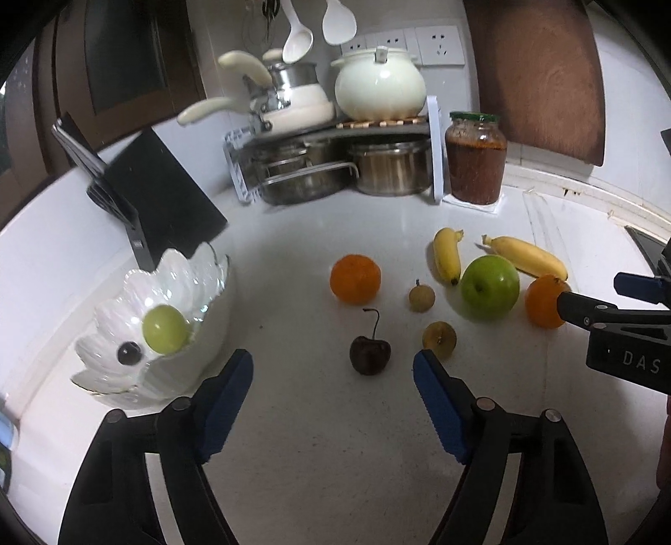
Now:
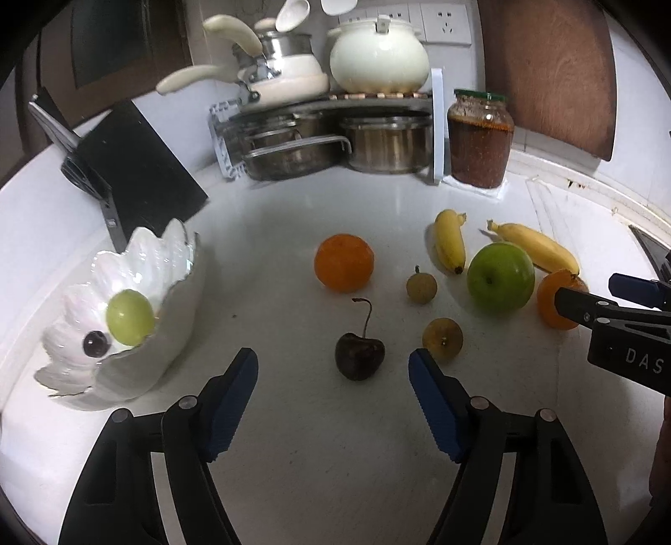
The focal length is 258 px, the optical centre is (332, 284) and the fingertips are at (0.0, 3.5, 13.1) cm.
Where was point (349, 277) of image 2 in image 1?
[359, 291]
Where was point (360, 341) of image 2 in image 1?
[369, 342]
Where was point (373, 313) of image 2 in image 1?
[381, 320]
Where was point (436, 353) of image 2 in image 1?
[433, 350]
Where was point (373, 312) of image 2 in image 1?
[380, 319]
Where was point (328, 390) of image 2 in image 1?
[343, 384]
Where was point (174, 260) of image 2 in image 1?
[204, 279]
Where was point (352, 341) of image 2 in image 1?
[362, 342]
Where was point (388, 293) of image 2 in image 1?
[394, 303]
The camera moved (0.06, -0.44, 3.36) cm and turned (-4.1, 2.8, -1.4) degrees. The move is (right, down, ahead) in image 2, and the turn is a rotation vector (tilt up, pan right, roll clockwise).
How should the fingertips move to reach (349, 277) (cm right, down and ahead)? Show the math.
Same point in image 1: (359, 291)
Lens distortion: small
Without the rotation = (359, 291) rotated by (4.1, -2.8, 1.4) degrees = (346, 273)
Parallax in y = 273 - 277 = -4 px, too small to triangulate
Estimated depth ≈ 18.6 cm
Right of the camera = (x - centre x) * depth / focal length = (349 - 332) * 18.6 / 258 = 1.2 cm
Down from the camera = (y - centre y) * depth / focal length = (277 - 284) * 18.6 / 258 = -0.5 cm
From the fingertips = (right, down, depth) - fingertips = (1.2, -0.5, 18.6) - (0.0, 3.5, 13.1) = (1.2, -4.0, 5.5) cm
Is that point where the fingertips would close? no
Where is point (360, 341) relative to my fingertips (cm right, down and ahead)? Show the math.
Same point in image 1: (369, 342)
Lens distortion: small
Without the rotation = (369, 342) rotated by (4.1, -2.8, 1.4) degrees = (355, 323)
Parallax in y = 323 - 341 = -18 px
Pixels from centre = 323 - 284 = 39 px
Depth = (focal length * move down - pixels from centre * move ahead) / parallax = (258 * (-0.44) - 39 * 3.36) / (-18) = (-113.52 - 131.04) / (-18) = -244.56 / (-18) = 13.6 cm
Right of the camera = (x - centre x) * depth / focal length = (360 - 332) * 13.6 / 258 = 1.5 cm
Down from the camera = (y - centre y) * depth / focal length = (341 - 284) * 13.6 / 258 = 3.0 cm
From the fingertips = (right, down, depth) - fingertips = (1.5, 3.0, 13.6) - (0.0, 3.5, 13.1) = (1.5, -0.5, 0.5) cm
Is that point where the fingertips would close? maybe
